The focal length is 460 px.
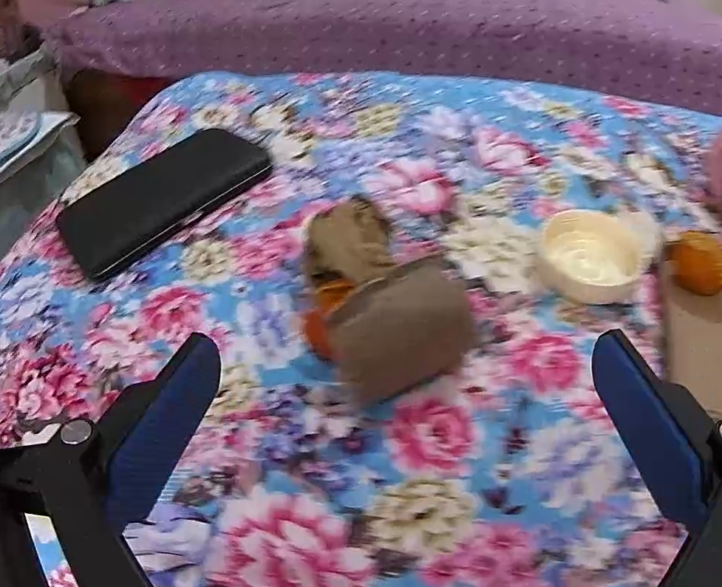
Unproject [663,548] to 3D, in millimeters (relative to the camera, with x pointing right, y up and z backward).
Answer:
(104, -101, -121)

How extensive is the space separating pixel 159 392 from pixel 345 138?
0.893ft

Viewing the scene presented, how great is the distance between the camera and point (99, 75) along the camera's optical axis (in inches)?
40.72

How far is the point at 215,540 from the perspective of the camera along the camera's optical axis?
145mm

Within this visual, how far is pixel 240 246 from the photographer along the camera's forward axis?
25.3cm

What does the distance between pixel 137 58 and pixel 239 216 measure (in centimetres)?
103.0

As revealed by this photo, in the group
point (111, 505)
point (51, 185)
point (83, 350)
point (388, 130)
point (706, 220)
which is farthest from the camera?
point (51, 185)

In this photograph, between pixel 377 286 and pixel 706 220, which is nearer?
pixel 377 286

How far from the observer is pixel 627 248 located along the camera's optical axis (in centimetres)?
21.4

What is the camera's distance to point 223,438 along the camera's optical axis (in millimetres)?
174

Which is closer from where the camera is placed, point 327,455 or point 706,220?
point 327,455

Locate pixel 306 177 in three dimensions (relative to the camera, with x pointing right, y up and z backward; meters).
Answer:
(-0.037, 0.077, -0.297)

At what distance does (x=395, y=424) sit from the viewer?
178mm

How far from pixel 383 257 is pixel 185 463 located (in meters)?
0.13

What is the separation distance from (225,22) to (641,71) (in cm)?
92.8

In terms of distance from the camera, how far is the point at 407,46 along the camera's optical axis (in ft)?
2.70

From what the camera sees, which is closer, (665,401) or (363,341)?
(665,401)

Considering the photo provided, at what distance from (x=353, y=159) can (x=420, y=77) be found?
145 millimetres

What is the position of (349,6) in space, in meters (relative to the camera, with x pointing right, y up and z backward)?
(-0.036, 0.599, -0.828)

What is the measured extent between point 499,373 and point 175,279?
17.1cm

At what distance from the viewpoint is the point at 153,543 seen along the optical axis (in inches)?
5.52

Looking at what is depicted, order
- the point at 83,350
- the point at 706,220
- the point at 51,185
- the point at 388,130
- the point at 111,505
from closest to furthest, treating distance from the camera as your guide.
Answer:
the point at 111,505 < the point at 83,350 < the point at 706,220 < the point at 388,130 < the point at 51,185

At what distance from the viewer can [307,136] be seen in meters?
0.33
